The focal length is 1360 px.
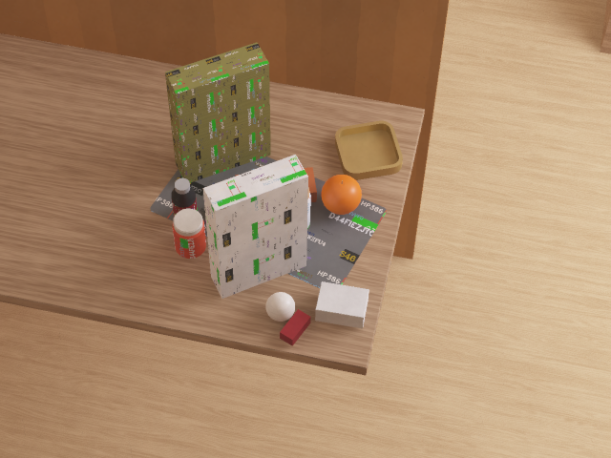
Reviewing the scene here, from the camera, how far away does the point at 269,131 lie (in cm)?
278.4

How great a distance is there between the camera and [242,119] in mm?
2716

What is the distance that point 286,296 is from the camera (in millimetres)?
2600

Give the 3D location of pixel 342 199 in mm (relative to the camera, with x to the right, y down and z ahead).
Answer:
(74, -58, 2714)

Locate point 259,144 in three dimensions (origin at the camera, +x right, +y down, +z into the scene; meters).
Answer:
(-0.096, -0.175, 2.805)

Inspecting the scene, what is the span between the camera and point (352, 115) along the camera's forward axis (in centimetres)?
291.5

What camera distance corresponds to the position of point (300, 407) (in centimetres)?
344.7

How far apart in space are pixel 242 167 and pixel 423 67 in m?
0.508

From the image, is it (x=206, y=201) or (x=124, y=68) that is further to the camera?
(x=124, y=68)

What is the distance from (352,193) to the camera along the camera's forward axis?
271.8cm

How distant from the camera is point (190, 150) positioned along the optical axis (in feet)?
8.932

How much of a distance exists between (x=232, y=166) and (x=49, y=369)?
0.979 metres

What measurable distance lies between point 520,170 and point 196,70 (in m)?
1.525

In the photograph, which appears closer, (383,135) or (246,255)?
(246,255)

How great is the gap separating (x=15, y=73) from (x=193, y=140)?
51.9 cm

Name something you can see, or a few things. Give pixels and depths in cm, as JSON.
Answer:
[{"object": "block", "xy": [295, 327], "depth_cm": 259.3}, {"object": "box", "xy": [220, 112], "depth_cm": 266.5}]

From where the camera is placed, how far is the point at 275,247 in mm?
2592

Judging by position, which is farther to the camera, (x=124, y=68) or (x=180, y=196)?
(x=124, y=68)
